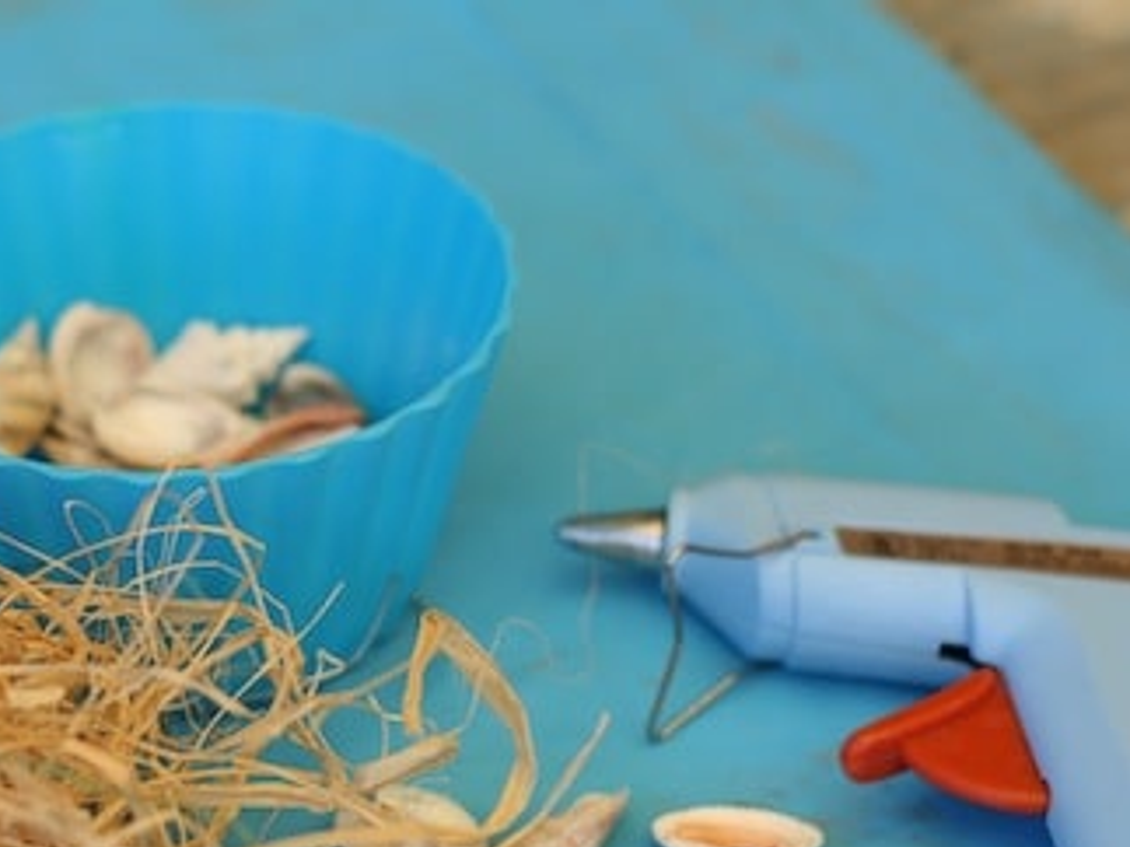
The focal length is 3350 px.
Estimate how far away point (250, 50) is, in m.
0.617
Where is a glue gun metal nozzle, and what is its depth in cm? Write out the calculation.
Position in the image: (617, 533)
Endpoints: (558, 530), (662, 540)
Apparent size = sqrt((662 - 558)^2 + (540 - 530)^2) = 104 px
True size ≈ 1.5 cm
Depth = focal length * true size / apparent size = 3350 * 1.5 / 104 = 48.3 cm
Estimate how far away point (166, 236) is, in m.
0.522
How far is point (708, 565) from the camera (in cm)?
47.2
